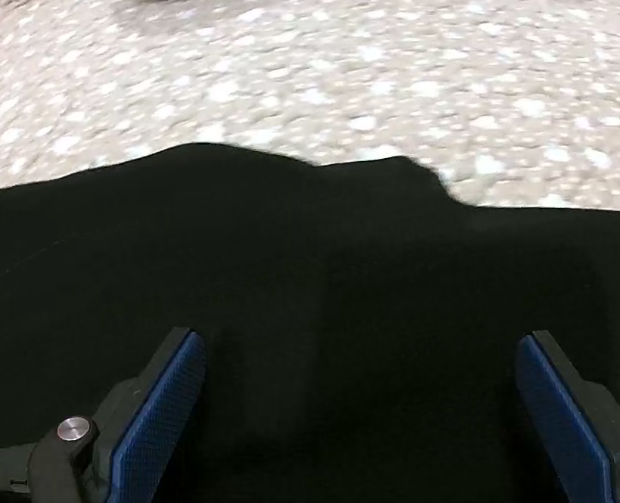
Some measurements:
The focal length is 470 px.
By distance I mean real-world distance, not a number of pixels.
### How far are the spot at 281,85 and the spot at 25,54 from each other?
251mm

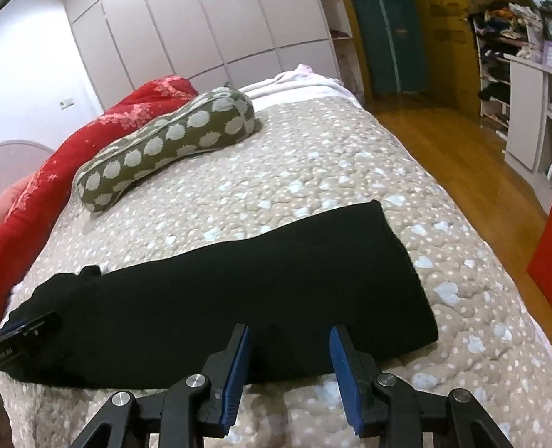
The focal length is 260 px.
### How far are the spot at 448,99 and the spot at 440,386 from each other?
2988mm

